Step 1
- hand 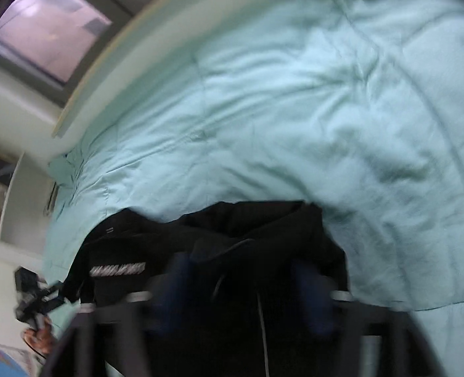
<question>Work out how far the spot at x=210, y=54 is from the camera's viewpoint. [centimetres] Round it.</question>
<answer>44</answer>
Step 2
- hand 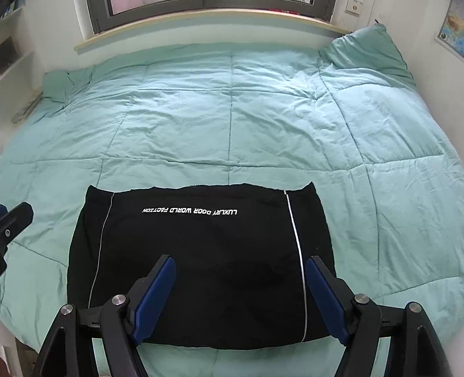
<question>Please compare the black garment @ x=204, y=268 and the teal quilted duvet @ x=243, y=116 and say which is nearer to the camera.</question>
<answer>black garment</answer>
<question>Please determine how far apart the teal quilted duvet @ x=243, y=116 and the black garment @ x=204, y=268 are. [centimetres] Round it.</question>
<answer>48</answer>
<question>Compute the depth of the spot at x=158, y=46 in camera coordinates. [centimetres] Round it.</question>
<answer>77</answer>
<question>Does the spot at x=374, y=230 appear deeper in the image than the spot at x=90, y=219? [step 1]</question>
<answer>no</answer>
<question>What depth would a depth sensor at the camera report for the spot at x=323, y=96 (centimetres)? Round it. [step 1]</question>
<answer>27</answer>
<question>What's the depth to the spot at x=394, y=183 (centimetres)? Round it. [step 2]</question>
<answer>41</answer>
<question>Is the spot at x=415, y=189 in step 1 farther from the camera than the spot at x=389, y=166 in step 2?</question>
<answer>no</answer>
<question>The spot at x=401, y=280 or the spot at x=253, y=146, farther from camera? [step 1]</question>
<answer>spot at x=253, y=146</answer>
